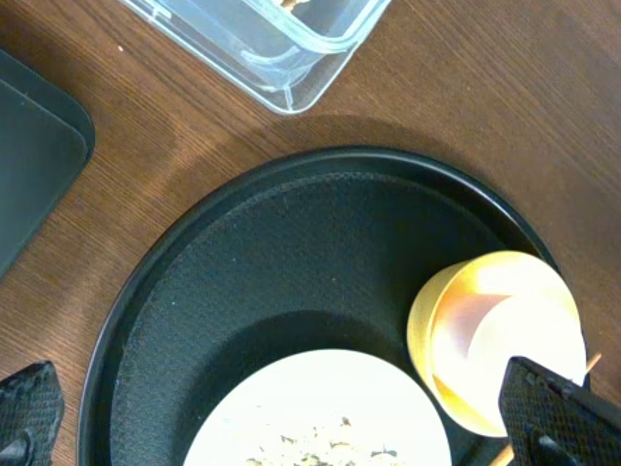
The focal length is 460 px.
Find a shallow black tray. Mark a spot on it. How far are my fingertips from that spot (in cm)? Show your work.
Where the fingertips would meet: at (280, 384), depth ≈ 9.5 cm
Shallow black tray: at (288, 269), depth ≈ 30.8 cm
Forward = object depth - fingertip depth = 30.8 - 9.5 = 21.3 cm
Right of the fingertips ≈ 0.4 cm
Down from the fingertips ≈ -0.3 cm
Total distance = √(forward² + right² + down²) = √(21.3² + 0.4² + (-0.3)²) = 21.3 cm
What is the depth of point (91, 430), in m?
0.263
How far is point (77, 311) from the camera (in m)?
0.275
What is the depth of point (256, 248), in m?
0.302
